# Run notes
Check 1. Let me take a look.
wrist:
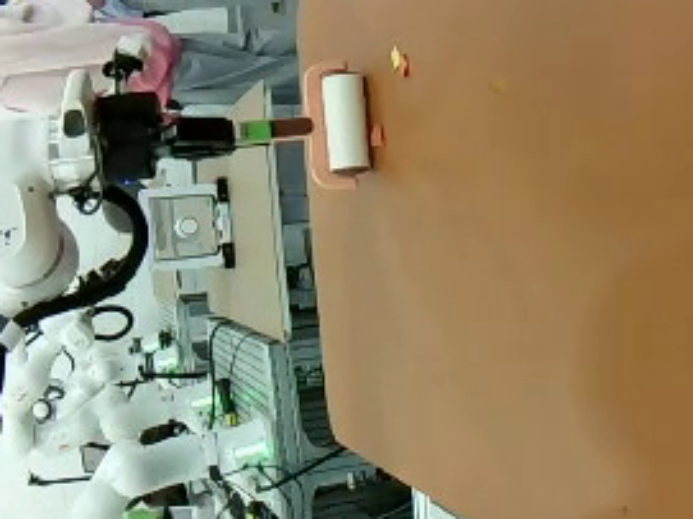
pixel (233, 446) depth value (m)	2.618
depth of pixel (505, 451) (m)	0.740
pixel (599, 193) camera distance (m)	0.578
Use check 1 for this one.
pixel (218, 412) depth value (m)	3.072
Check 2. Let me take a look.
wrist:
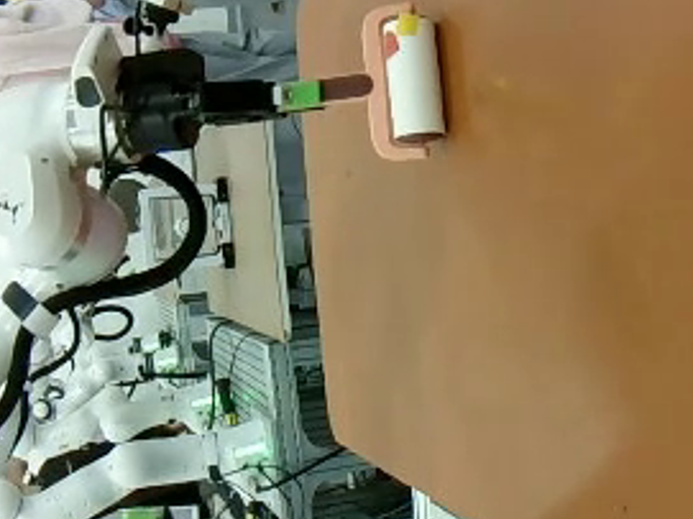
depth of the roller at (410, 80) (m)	0.773
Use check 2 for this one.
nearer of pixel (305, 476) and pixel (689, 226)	pixel (689, 226)
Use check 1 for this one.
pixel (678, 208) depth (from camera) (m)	0.500
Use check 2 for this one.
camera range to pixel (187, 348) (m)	3.508
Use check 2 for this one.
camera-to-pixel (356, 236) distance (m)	1.062
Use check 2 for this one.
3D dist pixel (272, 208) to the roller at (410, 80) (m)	1.480
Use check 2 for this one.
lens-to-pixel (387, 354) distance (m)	0.995
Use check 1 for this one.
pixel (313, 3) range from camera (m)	1.154
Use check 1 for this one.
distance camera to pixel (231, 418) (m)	2.916
